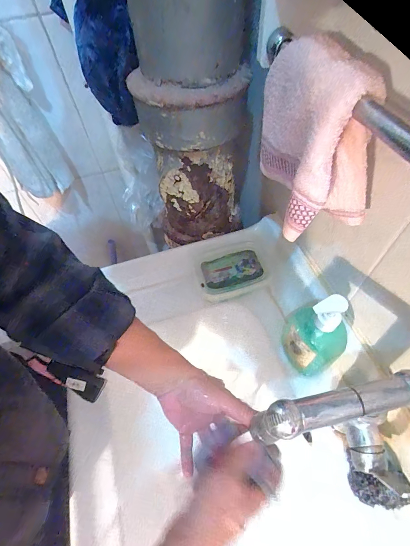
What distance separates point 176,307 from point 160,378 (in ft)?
0.795

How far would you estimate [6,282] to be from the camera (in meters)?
0.274

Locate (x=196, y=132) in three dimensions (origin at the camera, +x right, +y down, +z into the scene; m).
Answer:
(-0.013, -0.213, 0.433)

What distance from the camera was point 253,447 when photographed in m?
0.354

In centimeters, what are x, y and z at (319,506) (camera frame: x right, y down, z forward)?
(17.9, 36.6, 44.8)

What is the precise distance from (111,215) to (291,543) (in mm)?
771

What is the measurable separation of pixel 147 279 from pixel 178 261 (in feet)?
0.246

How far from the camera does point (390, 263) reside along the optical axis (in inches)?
13.97

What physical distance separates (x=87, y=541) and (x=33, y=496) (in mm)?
157

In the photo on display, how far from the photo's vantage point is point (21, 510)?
0.257 metres

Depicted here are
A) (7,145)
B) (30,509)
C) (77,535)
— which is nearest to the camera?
(30,509)

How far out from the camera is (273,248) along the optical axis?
1.847ft

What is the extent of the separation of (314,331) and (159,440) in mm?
316

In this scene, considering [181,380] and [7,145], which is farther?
[7,145]

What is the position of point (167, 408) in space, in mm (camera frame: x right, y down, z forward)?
(-50, 179, 377)

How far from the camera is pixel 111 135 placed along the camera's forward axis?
1.946 ft

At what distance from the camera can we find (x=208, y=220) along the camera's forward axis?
1.993 ft

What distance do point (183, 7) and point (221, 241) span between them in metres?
0.365

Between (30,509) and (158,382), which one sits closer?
(30,509)

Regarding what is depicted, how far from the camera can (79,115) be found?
59.0cm

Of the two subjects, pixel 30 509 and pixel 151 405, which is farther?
pixel 151 405

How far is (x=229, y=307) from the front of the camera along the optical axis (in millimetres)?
571

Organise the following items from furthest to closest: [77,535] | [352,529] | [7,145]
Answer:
[7,145] → [352,529] → [77,535]
